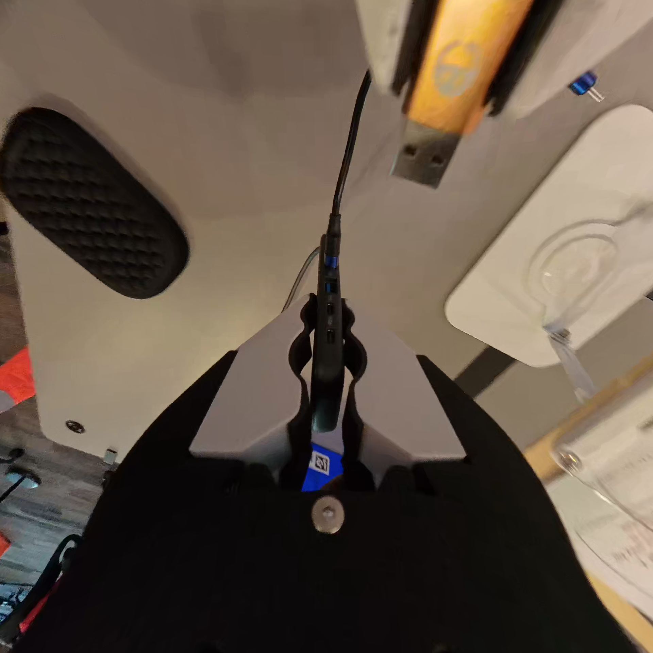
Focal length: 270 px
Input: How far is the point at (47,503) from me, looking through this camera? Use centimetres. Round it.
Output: about 237 cm
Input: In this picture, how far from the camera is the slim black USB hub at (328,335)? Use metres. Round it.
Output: about 0.11 m
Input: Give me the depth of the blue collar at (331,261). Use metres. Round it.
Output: about 0.14 m
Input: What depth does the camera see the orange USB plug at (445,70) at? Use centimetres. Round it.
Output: about 4 cm
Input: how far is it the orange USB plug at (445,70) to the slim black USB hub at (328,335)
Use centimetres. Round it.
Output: about 8 cm
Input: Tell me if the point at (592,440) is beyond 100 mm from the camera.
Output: yes
